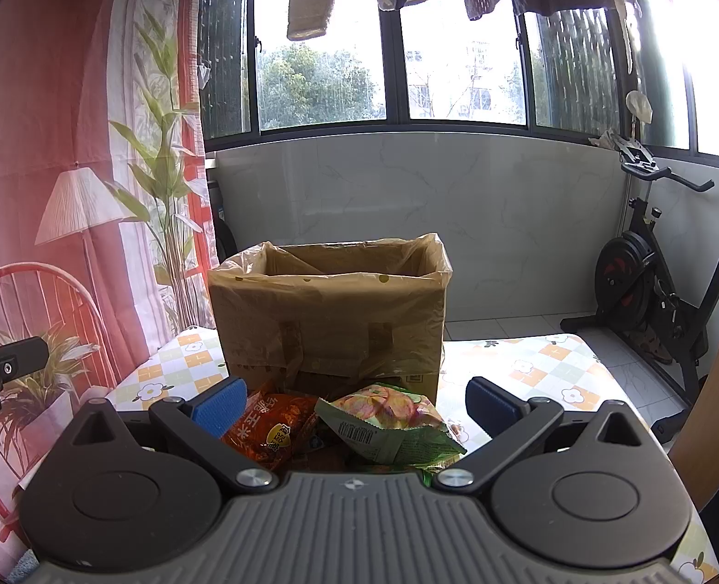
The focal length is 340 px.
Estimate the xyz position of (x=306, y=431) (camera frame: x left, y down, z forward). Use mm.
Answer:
(58, 156, 359)

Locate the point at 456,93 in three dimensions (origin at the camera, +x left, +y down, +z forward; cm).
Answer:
(-50.6, -103.0, 152.3)

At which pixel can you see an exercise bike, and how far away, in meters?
(646,286), 1.165 meters

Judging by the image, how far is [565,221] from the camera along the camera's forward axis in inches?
62.81

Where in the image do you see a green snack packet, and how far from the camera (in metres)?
(389,424), 0.315 metres

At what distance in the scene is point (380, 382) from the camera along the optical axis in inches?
15.14

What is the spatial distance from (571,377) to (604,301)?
1366 millimetres

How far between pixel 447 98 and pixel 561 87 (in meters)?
0.751

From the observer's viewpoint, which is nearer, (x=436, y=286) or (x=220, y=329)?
(x=436, y=286)

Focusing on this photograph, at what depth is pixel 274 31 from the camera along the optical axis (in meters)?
1.385

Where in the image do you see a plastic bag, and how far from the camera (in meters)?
[329, 313], 0.395 meters

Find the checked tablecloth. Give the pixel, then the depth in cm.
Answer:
(540,373), 53.5 cm

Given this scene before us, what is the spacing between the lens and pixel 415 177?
155.4cm

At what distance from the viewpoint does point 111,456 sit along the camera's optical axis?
51 millimetres

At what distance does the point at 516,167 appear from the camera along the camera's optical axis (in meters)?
1.512

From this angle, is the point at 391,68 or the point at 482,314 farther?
the point at 482,314

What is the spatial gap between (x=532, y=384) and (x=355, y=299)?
0.351m

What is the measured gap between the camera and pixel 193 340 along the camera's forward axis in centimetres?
72.9

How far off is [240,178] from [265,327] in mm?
1369

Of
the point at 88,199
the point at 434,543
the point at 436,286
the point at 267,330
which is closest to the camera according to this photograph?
the point at 434,543

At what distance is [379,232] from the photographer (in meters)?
1.655

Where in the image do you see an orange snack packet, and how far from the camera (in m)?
(269, 428), 0.337 m
